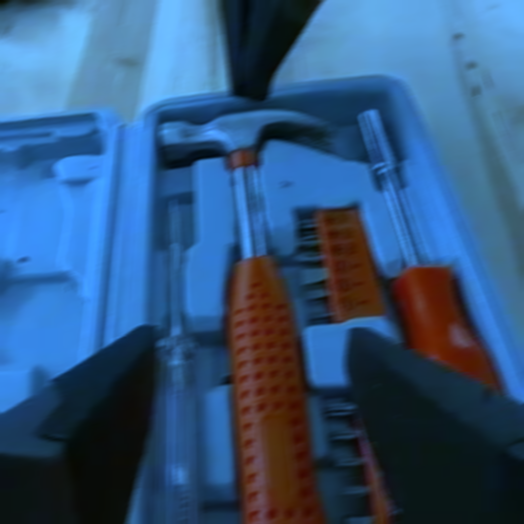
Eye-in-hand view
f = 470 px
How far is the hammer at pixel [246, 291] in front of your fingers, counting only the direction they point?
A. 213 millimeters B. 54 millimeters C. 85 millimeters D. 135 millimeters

B

